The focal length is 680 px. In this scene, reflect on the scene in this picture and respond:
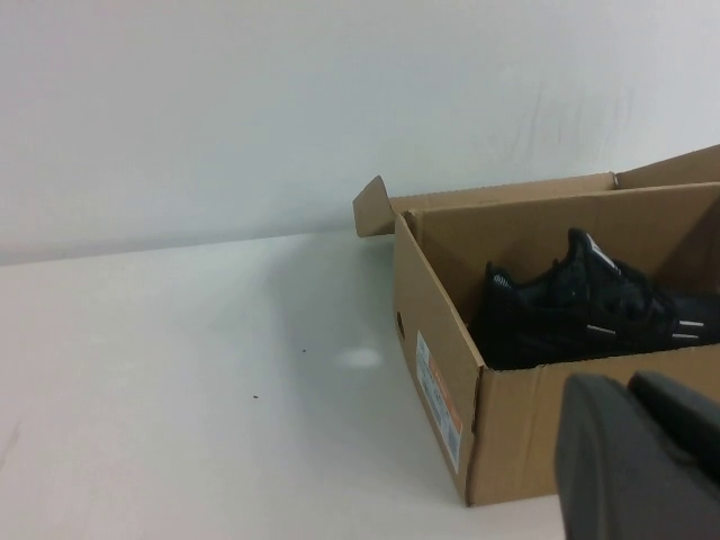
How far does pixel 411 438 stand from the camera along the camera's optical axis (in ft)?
1.72

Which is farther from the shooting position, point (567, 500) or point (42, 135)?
point (42, 135)

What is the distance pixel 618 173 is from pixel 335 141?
336 mm

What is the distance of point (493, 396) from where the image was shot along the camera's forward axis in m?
0.41

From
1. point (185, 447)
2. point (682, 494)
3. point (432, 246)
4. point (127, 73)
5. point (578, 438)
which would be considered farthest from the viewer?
point (127, 73)

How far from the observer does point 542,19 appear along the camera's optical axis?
0.72 metres

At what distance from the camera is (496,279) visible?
20.22 inches

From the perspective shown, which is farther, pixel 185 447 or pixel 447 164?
pixel 447 164

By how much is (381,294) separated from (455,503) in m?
0.26

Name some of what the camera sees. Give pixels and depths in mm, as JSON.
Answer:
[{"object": "pale wall", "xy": [281, 111], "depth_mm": 726}, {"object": "box", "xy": [530, 428], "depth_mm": 428}]

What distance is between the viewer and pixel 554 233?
0.60m

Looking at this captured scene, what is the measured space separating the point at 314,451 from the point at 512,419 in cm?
16.4

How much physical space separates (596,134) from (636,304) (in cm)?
34.5

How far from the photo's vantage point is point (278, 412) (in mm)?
550

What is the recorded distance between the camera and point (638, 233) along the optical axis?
0.62 metres

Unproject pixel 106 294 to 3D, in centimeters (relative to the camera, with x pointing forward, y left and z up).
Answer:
(69.6, 25.3, -0.9)

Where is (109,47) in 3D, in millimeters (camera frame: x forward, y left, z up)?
(656, 235, 226)

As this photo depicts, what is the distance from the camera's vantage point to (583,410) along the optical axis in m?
0.10
